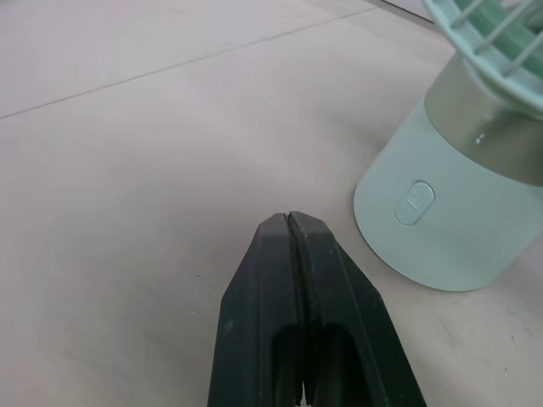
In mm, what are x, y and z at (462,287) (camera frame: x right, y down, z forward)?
(83, 37, 145)

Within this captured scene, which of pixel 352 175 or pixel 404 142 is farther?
pixel 352 175

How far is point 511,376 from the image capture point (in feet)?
0.40

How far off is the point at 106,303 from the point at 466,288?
148 millimetres

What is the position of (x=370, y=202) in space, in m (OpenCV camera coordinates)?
(0.047, -0.001, 0.160)

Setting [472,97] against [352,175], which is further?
[352,175]

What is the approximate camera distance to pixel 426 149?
13.2 cm

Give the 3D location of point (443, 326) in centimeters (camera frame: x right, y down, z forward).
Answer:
(6.9, 4.9, 13.3)

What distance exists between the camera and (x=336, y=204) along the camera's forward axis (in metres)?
0.17

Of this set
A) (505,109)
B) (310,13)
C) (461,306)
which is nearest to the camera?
(505,109)

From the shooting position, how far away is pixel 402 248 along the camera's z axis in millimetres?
145

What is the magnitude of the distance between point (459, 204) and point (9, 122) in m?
0.24

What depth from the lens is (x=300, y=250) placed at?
0.07 meters

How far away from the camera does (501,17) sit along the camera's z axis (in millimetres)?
86

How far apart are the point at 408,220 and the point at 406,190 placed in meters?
0.01

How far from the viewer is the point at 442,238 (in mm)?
136

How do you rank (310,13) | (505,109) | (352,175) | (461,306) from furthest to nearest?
1. (310,13)
2. (352,175)
3. (461,306)
4. (505,109)

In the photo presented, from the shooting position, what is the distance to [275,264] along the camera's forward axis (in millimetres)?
67

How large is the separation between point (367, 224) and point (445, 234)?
0.112 feet

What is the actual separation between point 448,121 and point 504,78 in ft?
0.12

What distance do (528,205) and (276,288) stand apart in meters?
0.11

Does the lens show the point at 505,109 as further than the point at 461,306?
No

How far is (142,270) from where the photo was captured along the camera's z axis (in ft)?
0.44
